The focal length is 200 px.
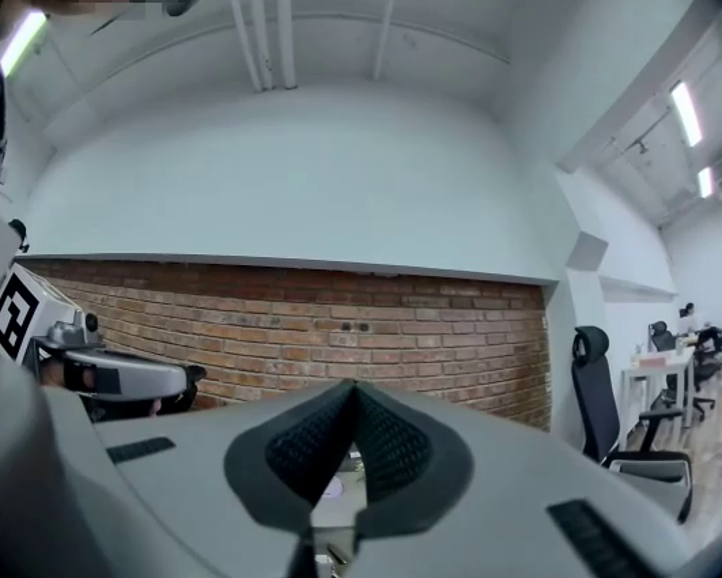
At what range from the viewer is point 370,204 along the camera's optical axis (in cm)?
84.3

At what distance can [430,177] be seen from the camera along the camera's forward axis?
941 mm

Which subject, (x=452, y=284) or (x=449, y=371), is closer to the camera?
(x=449, y=371)

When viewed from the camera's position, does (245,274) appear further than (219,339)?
Yes

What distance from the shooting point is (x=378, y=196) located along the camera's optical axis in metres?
0.862

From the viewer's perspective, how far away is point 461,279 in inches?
37.48

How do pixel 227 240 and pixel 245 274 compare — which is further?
pixel 245 274

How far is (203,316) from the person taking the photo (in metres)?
0.752

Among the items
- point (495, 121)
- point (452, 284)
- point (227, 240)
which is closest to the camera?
point (227, 240)

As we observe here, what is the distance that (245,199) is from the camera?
0.778 metres

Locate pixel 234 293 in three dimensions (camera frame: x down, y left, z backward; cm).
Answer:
(2.1, 54.4, -79.9)

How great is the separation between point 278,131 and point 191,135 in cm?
61.8

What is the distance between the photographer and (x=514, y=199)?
0.999 metres

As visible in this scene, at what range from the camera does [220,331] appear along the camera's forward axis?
749 mm

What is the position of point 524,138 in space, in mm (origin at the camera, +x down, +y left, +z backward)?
(-1085, -1201, -1050)

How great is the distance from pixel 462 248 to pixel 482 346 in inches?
18.26

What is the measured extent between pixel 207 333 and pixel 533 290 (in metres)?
1.685

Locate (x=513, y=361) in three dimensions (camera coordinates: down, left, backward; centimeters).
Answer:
(36.5, -76.1, -87.1)

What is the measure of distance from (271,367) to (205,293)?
445 mm

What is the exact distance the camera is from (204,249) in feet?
2.287

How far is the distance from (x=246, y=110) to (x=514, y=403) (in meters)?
2.285

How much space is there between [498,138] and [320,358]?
6.293 ft

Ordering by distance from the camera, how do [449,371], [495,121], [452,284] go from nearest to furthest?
[449,371] < [452,284] < [495,121]
